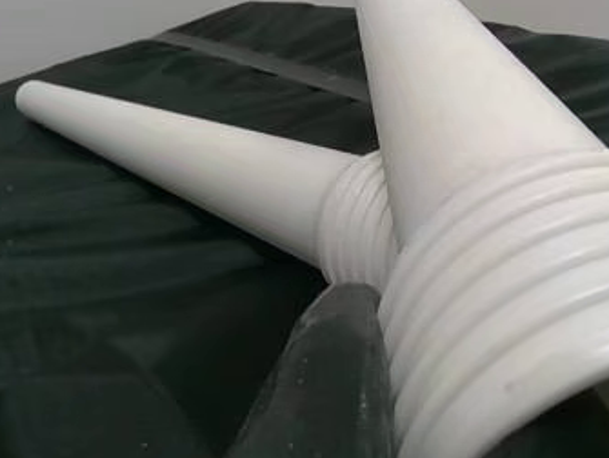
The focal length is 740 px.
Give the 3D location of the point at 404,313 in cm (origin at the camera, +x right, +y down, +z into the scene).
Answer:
(1.0, 0.8, 7.3)

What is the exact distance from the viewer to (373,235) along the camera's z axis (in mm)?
125

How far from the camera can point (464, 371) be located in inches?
2.44

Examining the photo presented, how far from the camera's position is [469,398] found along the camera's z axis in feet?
0.20

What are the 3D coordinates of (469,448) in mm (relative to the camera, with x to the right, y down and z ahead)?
(13, 18, 59)

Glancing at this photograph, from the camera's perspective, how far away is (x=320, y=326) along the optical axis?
0.07 meters

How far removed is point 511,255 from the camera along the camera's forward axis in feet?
0.22

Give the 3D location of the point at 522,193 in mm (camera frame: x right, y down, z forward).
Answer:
(21, -3, 71)

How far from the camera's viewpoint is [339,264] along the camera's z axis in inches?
5.22

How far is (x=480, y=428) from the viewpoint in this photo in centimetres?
5.8

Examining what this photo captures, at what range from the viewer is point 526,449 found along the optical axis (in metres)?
0.06

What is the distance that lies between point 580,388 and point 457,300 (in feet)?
0.05

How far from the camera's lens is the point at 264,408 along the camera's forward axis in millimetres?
64
